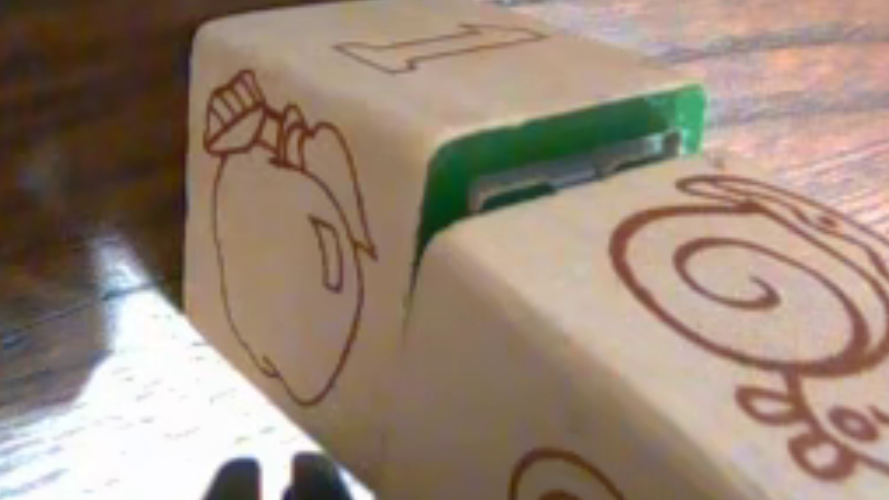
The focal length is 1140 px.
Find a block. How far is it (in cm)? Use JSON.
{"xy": [404, 110], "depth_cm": 7.9}
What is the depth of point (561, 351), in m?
0.067
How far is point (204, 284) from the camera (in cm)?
9.9
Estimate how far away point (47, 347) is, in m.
0.098
